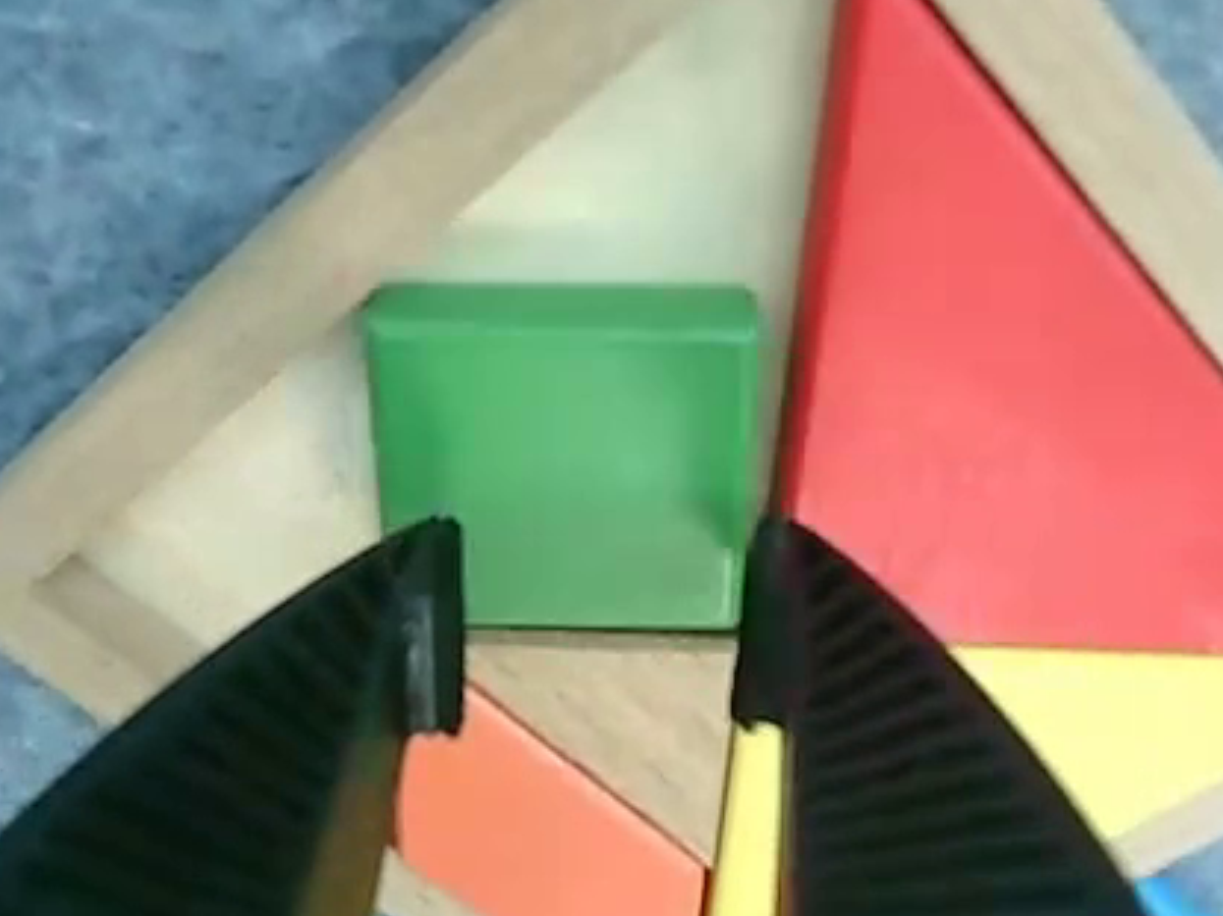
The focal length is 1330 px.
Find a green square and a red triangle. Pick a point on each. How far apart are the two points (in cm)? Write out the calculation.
Green square: at (576, 422), depth ~ 12.1 cm
Red triangle: at (1015, 431), depth ~ 12.2 cm
Difference across the image ~ 4.0 cm
Depth difference = 12.2 - 12.1 = 0.1 cm
Total distance = sqrt(difference across the image**2 + depth difference**2) = sqrt(4.0**2 + 0.1**2) = 4.0 cm
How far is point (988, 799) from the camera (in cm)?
8.8
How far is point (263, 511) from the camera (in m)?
0.136
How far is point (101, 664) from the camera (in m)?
0.139
